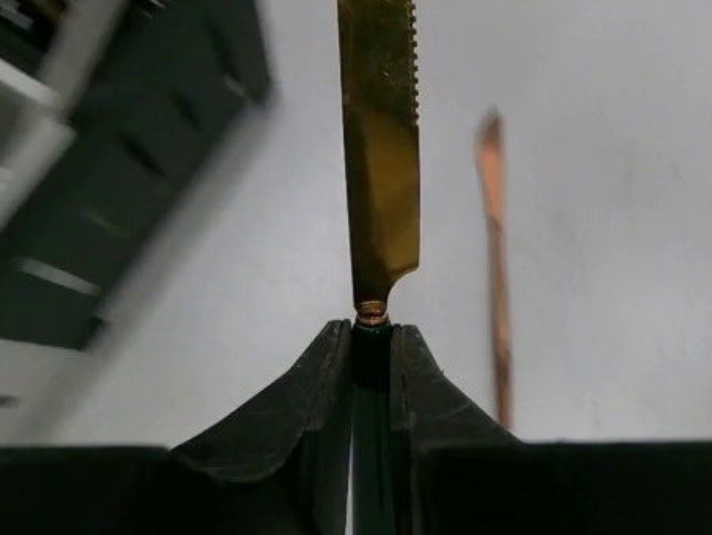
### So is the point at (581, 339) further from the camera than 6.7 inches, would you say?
yes

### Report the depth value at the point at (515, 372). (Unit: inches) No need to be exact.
Looks like 13 inches.

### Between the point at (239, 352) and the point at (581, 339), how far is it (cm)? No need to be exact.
It comes to 19 centimeters.

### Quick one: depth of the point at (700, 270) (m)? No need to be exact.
The camera is 0.36 meters from the point at (700, 270).

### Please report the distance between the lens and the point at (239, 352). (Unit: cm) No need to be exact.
34 centimeters or so.

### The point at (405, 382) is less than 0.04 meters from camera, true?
no

